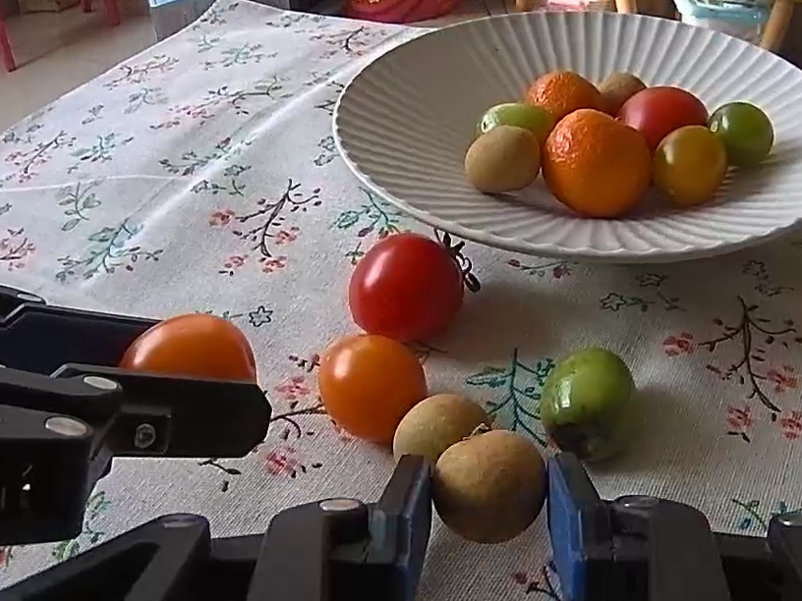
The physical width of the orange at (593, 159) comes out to 4cm.
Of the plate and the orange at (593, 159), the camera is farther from the plate.
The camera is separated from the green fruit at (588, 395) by 19cm.
